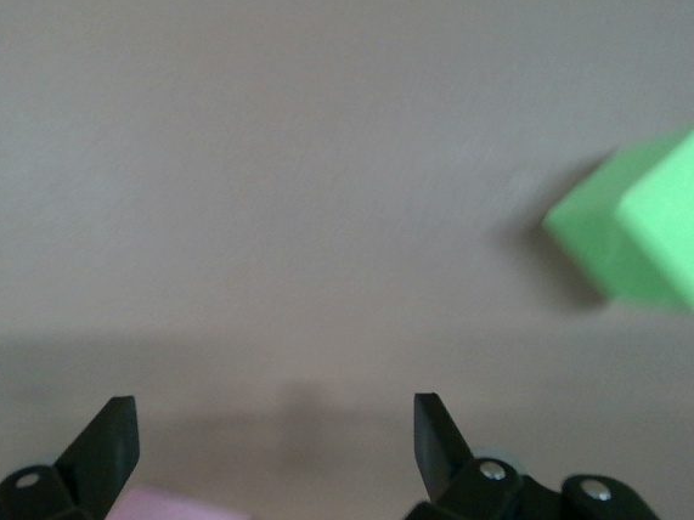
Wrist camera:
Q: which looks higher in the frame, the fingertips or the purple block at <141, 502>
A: The fingertips are higher in the frame.
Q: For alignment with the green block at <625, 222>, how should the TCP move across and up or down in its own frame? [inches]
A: The sideways and vertical offset from the gripper's axis to the green block at <625, 222> is 5.9 in right and 2.3 in up.
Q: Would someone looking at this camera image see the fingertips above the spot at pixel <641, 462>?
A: Yes.
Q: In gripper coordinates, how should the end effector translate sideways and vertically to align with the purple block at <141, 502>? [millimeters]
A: The gripper should go 79 mm left and 97 mm down.
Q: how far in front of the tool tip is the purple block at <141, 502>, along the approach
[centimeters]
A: About 7.8 cm.
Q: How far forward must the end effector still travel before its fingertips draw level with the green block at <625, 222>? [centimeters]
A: About 4.4 cm along the axis.
